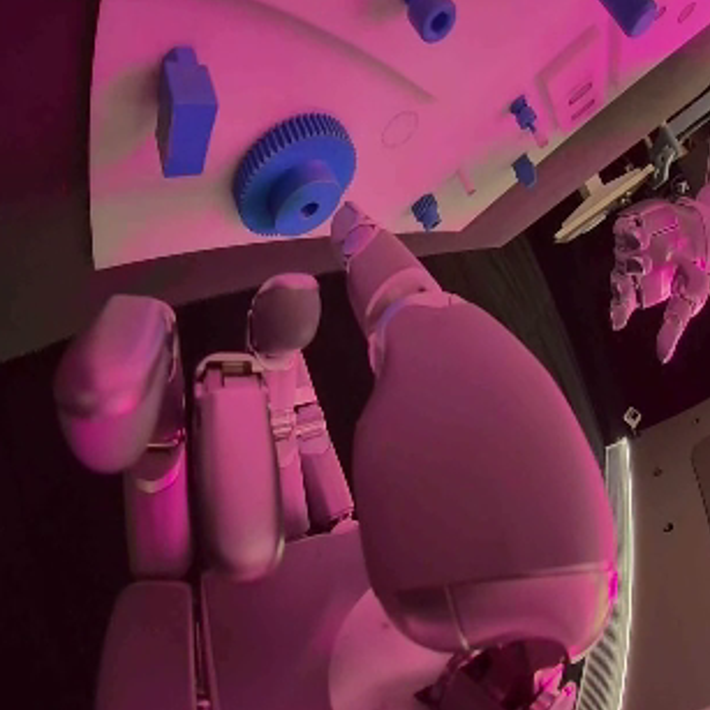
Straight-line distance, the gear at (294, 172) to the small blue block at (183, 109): 6 centimetres.
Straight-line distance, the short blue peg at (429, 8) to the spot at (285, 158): 7 centimetres.
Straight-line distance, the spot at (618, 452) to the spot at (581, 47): 298 centimetres.
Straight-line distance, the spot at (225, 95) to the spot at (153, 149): 3 centimetres.
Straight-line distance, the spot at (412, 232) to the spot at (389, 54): 22 centimetres.
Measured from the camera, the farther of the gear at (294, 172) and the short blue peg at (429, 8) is the gear.
